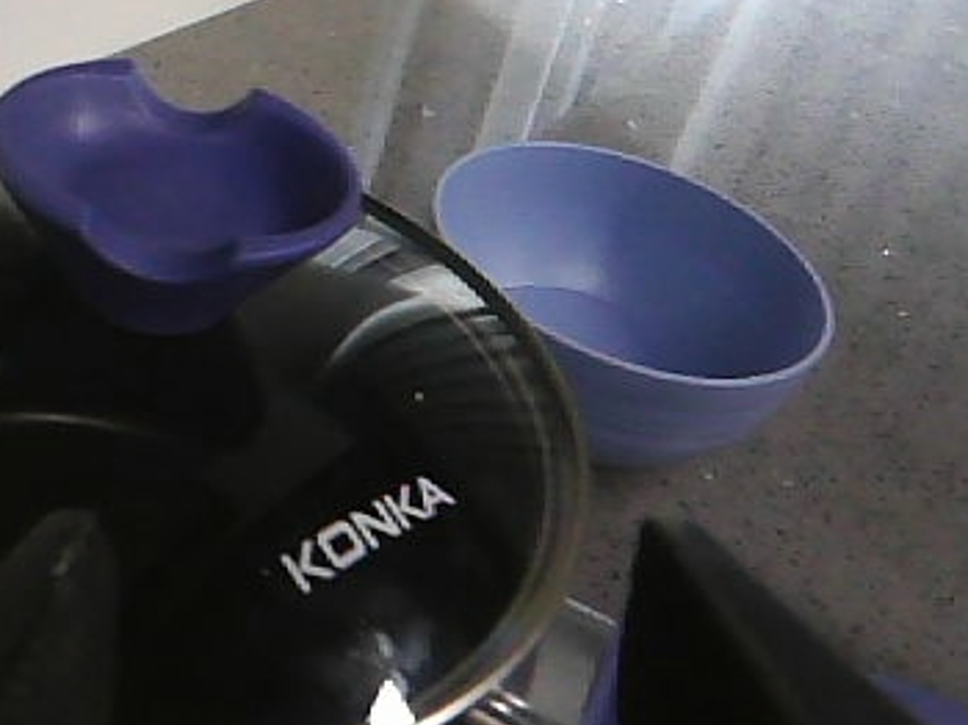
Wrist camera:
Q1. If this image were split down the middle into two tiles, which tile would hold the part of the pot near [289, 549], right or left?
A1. left

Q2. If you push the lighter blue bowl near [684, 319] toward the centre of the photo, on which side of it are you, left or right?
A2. right

